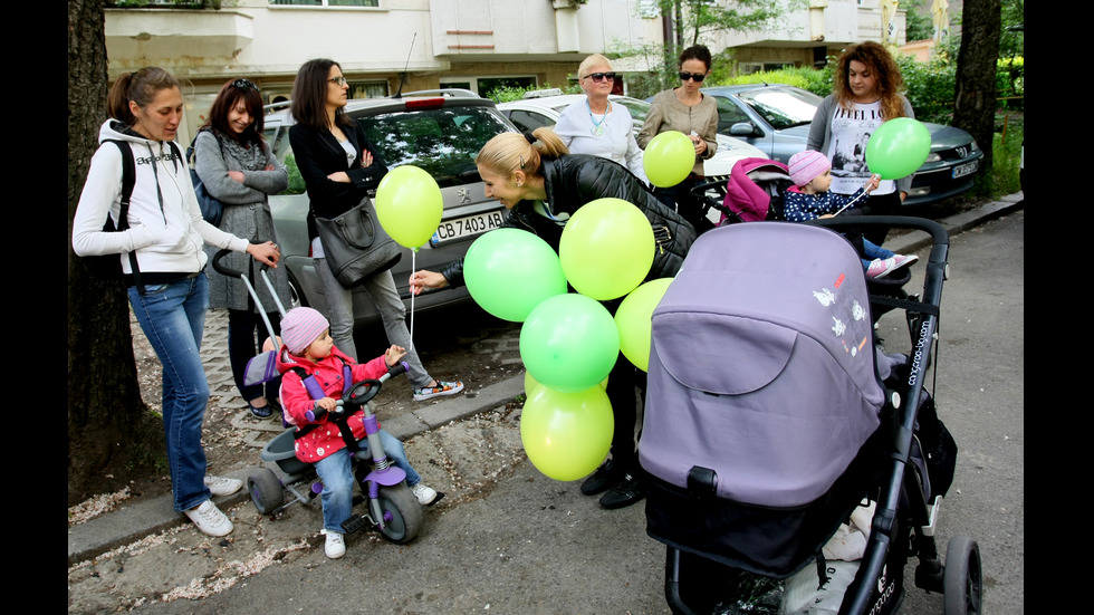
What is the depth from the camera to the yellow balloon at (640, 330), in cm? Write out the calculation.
Opposite edges: (668, 277), (641, 371)
Real span across the line of sight: about 35.8 cm
Span in the image = sqrt((668 - 641)^2 + (371 - 277)^2) = 98 px
Focal length: about 740 px
Distance from the camera = focal length * real span / span in the image = 740 * 35.8 / 98 = 270.3 cm
